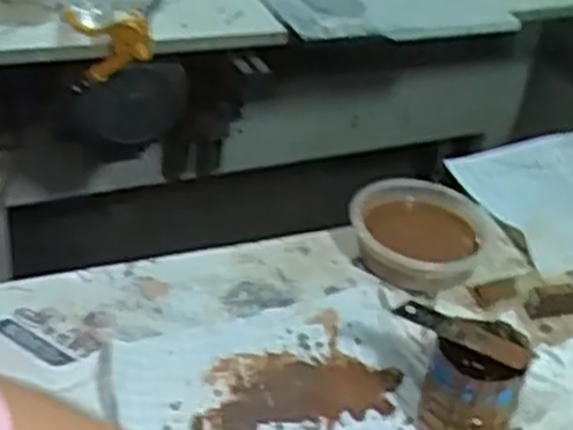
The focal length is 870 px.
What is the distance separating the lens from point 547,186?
0.96 metres

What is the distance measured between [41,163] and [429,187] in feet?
2.98

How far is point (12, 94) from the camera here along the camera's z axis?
124.1 cm

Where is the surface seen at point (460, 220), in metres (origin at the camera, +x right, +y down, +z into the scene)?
(0.165, 0.005, 0.823)

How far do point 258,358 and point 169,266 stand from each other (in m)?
0.13

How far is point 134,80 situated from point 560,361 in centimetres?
63.0

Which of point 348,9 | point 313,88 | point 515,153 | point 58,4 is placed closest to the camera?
point 515,153

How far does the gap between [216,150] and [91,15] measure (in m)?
0.56

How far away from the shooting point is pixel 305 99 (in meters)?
1.67

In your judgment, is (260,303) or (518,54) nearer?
(260,303)

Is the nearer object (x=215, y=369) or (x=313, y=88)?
(x=215, y=369)

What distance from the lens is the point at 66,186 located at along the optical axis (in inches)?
61.77

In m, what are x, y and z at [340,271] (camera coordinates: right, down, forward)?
(0.048, 0.050, 0.782)

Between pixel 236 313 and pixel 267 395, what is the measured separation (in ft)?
0.31

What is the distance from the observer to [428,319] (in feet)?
2.06

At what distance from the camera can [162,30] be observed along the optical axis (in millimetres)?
1058

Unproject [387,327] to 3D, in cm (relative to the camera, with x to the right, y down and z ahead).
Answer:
(8.2, 9.1, 70.9)

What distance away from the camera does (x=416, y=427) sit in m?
0.64

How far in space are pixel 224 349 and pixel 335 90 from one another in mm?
1141

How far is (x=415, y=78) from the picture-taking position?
5.780 ft

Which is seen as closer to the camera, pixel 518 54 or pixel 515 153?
pixel 515 153

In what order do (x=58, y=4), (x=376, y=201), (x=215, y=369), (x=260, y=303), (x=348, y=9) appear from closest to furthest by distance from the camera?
(x=215, y=369) < (x=260, y=303) < (x=376, y=201) < (x=58, y=4) < (x=348, y=9)

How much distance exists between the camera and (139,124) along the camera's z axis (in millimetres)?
1186
